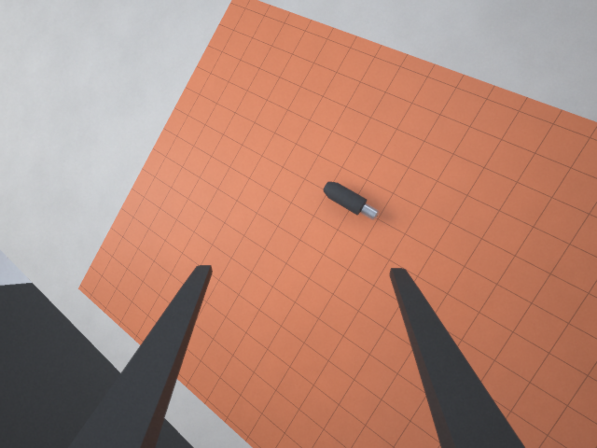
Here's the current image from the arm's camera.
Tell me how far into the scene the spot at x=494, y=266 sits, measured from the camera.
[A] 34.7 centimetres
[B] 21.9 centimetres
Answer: B
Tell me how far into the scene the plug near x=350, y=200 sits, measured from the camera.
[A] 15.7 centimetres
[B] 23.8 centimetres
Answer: B
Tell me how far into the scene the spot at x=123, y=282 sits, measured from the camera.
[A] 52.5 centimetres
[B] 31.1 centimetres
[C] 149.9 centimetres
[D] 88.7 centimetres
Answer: B
